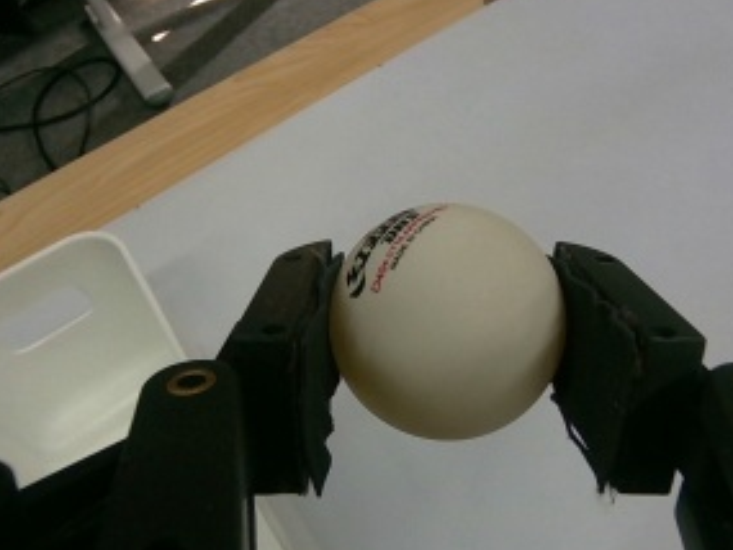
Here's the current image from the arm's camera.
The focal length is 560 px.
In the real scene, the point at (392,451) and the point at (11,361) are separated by 17.8 cm, point to point.
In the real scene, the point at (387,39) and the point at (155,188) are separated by 22.2 cm, point to point.
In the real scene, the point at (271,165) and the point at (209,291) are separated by 9.9 cm, point to point.
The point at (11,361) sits 25.6 cm from the camera.
